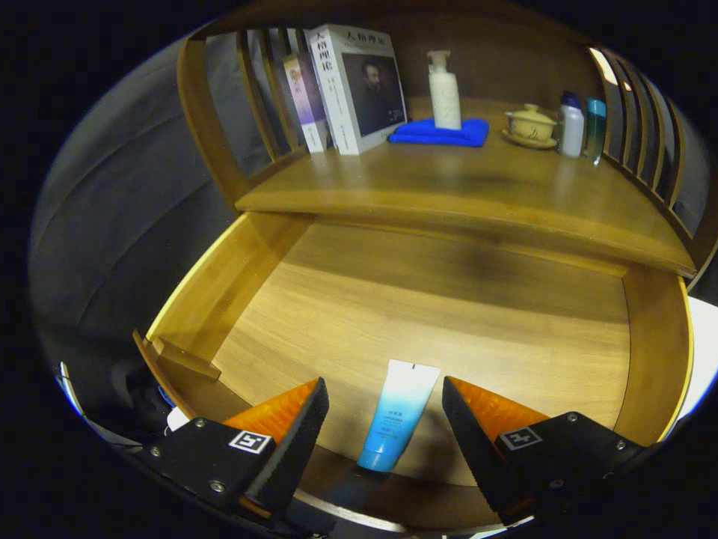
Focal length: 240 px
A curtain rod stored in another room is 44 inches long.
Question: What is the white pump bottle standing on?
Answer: The white pump bottle is standing on a folded blue cloth.

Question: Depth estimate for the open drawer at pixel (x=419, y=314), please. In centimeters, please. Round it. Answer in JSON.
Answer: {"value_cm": 24}

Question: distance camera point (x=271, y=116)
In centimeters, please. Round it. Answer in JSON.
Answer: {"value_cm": 27}

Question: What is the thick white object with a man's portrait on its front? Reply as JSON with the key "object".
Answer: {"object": "book"}

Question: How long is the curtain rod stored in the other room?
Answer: 44 inches

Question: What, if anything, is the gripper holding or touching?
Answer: Nothing

